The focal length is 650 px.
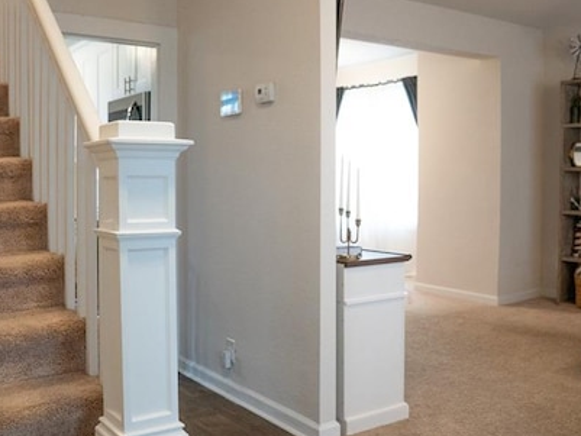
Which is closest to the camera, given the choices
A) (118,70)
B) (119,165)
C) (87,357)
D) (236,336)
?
(119,165)

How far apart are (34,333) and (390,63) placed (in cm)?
599

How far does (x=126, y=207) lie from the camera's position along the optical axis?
5.58 ft

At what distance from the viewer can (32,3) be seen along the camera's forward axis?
2453 mm

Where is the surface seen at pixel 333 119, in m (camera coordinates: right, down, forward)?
(0.19, -0.44, 2.88)

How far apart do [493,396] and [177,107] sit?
2462mm

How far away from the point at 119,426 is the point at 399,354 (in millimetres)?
1708

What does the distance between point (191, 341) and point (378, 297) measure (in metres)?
1.38

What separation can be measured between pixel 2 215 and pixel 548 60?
5.21 m

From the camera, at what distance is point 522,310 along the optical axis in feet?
18.4

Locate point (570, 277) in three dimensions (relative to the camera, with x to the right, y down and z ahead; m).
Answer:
(2.52, 0.54, 5.89)

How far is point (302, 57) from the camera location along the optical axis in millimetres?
2966

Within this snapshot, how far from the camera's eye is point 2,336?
2037mm

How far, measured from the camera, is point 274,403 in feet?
10.5

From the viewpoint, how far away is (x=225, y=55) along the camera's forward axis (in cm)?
354

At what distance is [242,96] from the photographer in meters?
3.41

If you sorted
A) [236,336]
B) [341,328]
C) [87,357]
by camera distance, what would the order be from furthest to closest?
[236,336], [341,328], [87,357]

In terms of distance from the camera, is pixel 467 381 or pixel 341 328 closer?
pixel 341 328

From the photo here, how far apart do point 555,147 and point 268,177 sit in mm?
3848

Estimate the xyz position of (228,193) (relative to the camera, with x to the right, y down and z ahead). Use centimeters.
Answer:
(-34, -13, 355)

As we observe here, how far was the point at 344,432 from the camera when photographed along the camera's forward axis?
2.97 metres

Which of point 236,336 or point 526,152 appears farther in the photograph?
point 526,152

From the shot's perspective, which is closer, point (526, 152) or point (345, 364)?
point (345, 364)
